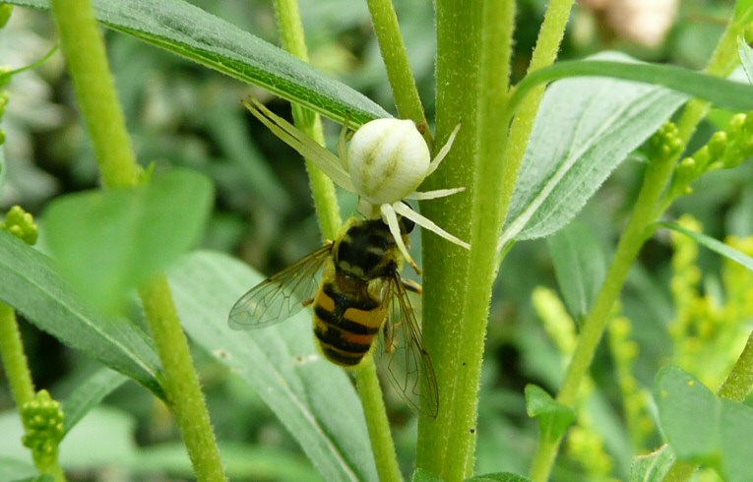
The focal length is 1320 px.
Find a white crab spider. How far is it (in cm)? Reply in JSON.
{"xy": [375, 168], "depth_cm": 9.5}
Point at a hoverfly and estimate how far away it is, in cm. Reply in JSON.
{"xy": [352, 306], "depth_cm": 11.6}
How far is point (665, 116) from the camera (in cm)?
10.4
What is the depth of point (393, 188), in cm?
9.6
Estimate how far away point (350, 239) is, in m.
0.112
